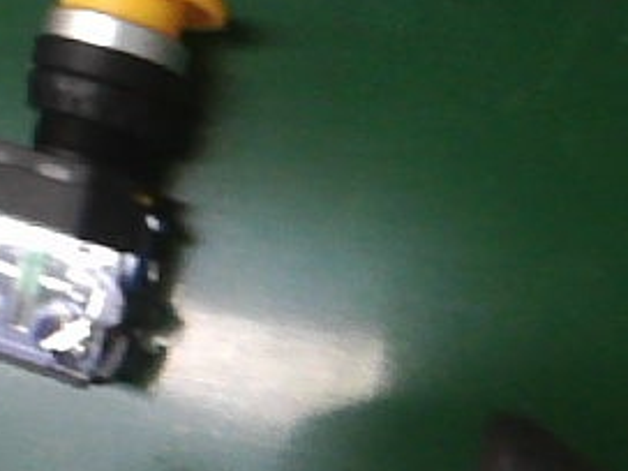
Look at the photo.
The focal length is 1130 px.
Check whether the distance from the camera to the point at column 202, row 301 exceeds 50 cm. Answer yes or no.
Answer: no
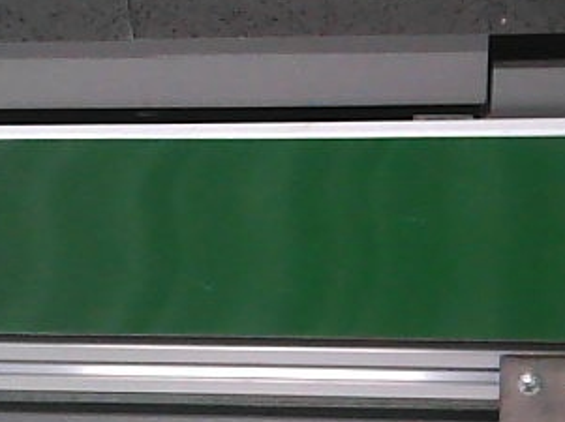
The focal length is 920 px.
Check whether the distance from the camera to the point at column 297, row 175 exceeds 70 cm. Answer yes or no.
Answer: no
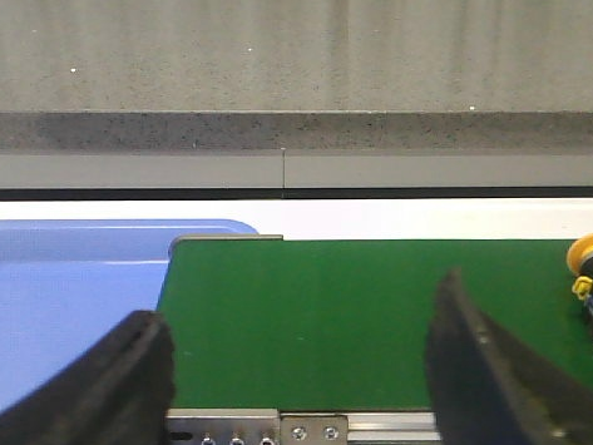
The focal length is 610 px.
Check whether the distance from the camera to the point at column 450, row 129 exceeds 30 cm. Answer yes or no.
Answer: yes
